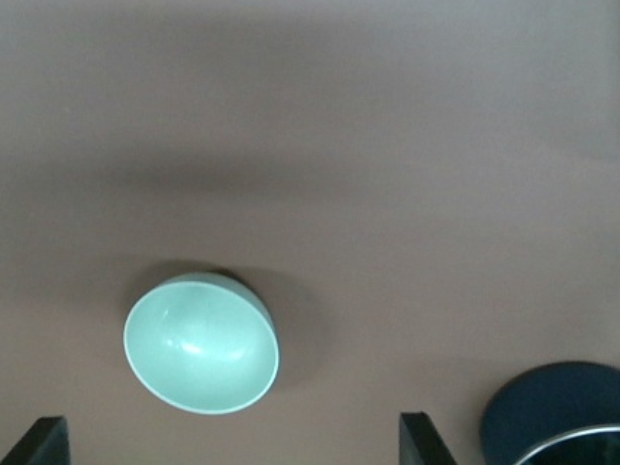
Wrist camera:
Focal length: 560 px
Q1. Please tell me the depth of the green bowl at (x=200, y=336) as seen from the camera. Tell me briefly.
A1. Roughly 20.6 inches.

Q2. Horizontally speaking, is the green bowl right of the tool tip? Write 1 for yes and 0 for no.
A2. 0

